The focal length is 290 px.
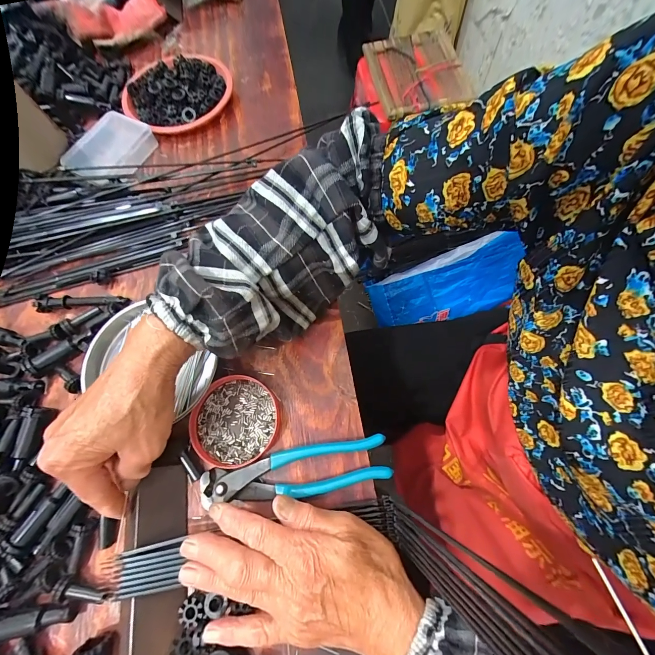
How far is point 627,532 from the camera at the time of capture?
18.8 centimetres

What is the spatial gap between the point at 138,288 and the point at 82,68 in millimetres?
404

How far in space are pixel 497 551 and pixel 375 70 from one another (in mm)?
1052

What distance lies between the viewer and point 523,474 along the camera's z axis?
32.5 centimetres

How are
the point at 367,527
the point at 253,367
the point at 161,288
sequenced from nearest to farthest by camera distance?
the point at 161,288 → the point at 367,527 → the point at 253,367

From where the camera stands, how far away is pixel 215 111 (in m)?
0.402

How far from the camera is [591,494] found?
20.3cm

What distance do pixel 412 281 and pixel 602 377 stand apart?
843mm

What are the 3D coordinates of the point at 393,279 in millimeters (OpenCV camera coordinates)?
(232, -169, 1030)

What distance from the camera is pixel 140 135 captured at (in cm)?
40.0

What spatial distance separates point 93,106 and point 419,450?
756 mm

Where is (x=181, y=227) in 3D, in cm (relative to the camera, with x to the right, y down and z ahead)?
(-17.5, -12.0, 35.3)

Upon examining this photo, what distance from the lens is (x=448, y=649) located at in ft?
0.568

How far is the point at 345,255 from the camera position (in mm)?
239

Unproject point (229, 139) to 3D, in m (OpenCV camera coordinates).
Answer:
(-0.137, -0.263, 0.412)

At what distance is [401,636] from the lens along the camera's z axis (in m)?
0.189

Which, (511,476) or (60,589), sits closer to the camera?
(60,589)

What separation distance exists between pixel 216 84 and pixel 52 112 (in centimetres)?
22.6

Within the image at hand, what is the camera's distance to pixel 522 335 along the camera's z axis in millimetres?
214

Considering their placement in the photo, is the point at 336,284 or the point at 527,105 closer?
the point at 527,105

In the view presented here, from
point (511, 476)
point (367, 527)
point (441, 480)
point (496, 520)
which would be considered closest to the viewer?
point (367, 527)

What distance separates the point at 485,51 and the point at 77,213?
1404mm

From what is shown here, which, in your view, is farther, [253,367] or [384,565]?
[253,367]
